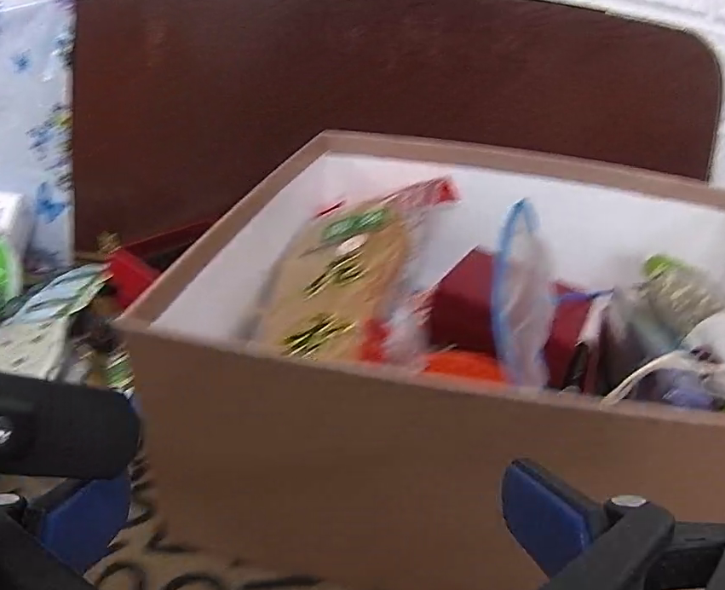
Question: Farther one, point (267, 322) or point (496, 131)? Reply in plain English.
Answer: Point (496, 131) is more distant.

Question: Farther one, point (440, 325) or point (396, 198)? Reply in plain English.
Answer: Point (396, 198) is more distant.

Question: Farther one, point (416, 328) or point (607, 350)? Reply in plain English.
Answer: Point (607, 350) is more distant.

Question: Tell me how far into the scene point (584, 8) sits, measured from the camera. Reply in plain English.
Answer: That's 37.8 cm.

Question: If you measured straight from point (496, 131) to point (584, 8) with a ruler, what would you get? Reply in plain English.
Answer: About 10.8 cm, straight-line.

